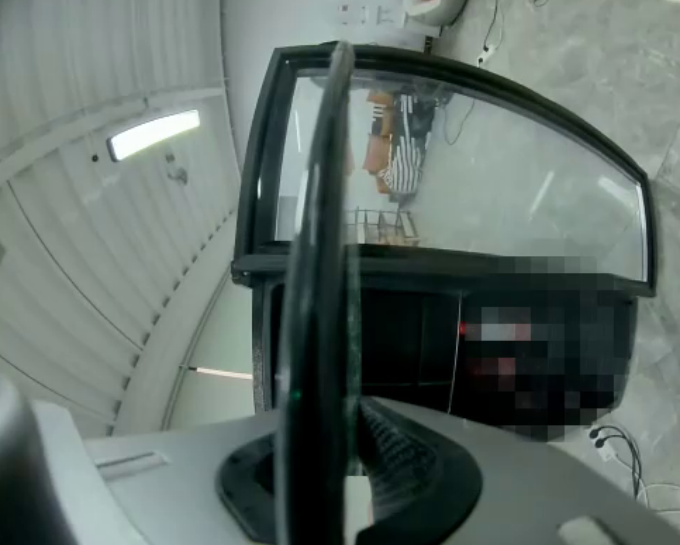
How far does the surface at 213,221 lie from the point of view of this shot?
About 293.9cm.

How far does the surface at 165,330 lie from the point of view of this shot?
About 181.5cm.

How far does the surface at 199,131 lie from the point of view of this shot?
About 227.0cm.

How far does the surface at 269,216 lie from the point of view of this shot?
About 26.6cm.

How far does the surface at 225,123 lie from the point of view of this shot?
About 256.7cm.

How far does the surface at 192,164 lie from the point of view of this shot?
About 228.8cm.

